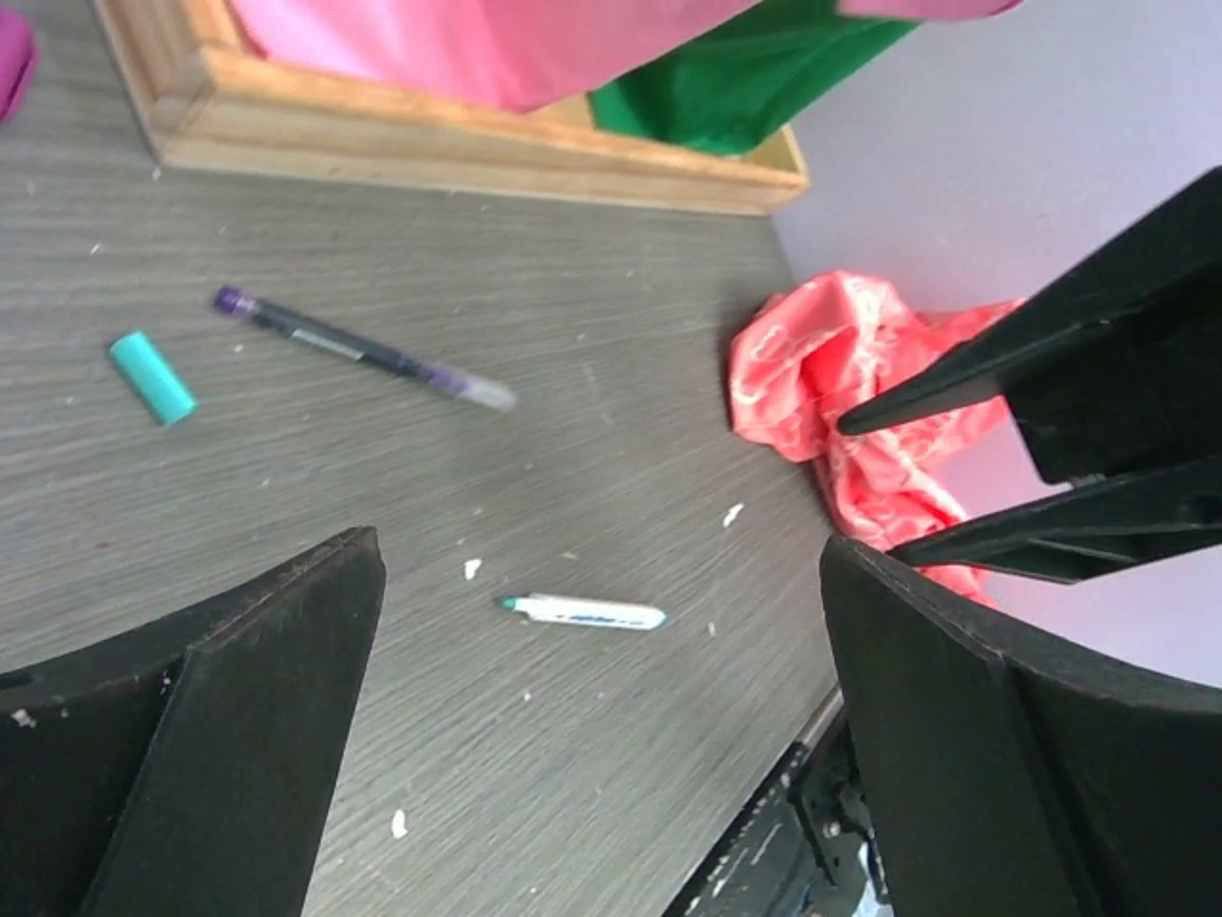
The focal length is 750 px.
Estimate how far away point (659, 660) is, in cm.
41.4
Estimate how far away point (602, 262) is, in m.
0.488
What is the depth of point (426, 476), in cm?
33.1
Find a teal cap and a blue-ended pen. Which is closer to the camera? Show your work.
Teal cap: pixel (155, 381), depth ≈ 24.6 cm
Blue-ended pen: pixel (468, 386), depth ≈ 35.5 cm
Compare the depths: 24.6 < 35.5
Closer: teal cap
